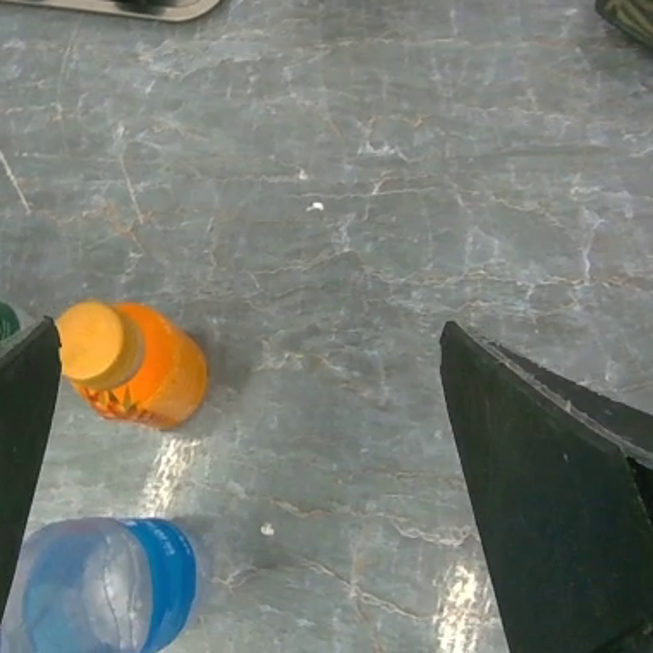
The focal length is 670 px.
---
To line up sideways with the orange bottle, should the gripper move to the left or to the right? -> left
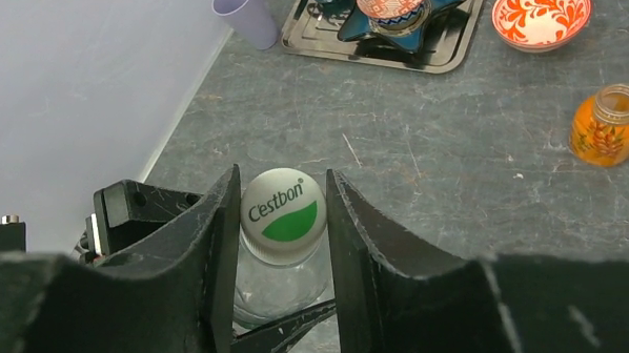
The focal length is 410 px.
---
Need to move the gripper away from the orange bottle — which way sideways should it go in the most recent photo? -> left
